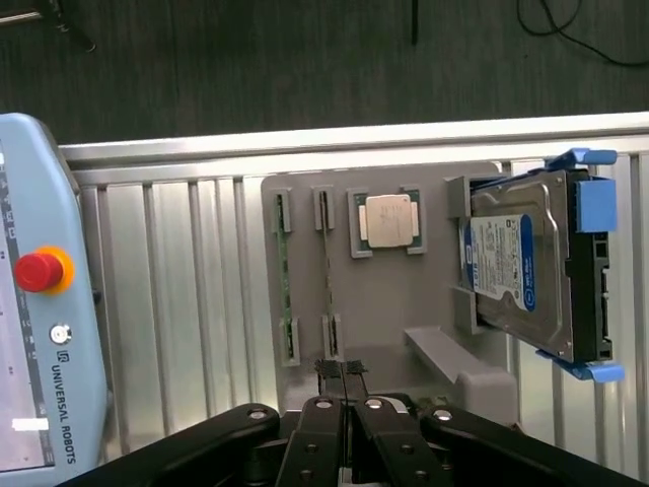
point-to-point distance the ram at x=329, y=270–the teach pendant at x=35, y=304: 232 millimetres
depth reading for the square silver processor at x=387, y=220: 333 millimetres
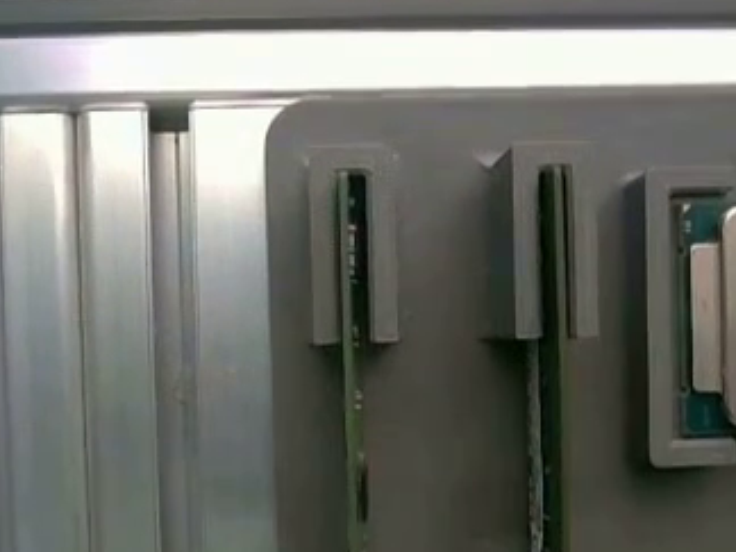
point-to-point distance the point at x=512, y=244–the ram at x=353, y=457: 48 millimetres
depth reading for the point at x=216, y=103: 193 millimetres
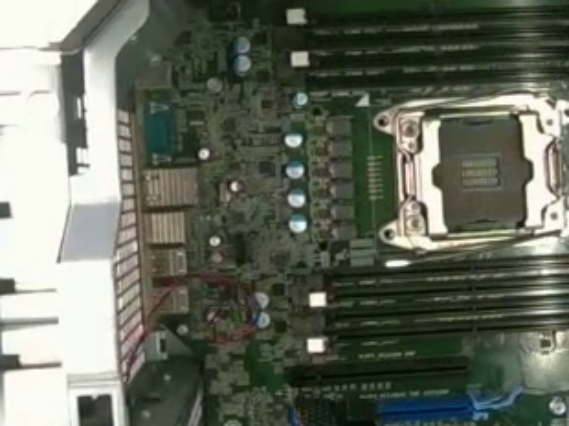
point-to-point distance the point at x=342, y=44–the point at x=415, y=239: 103 millimetres
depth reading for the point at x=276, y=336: 364 millimetres
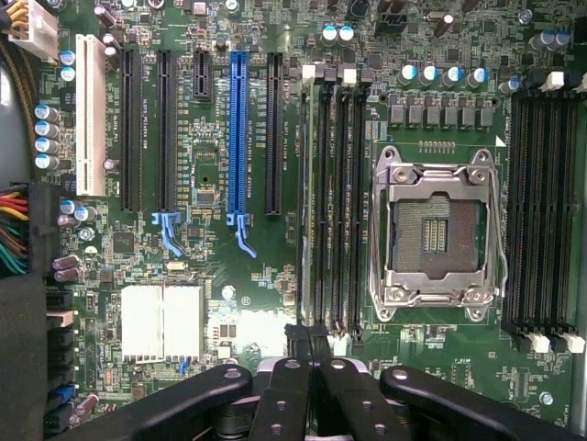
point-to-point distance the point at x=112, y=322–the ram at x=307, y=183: 142 millimetres
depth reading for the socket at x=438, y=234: 213 millimetres
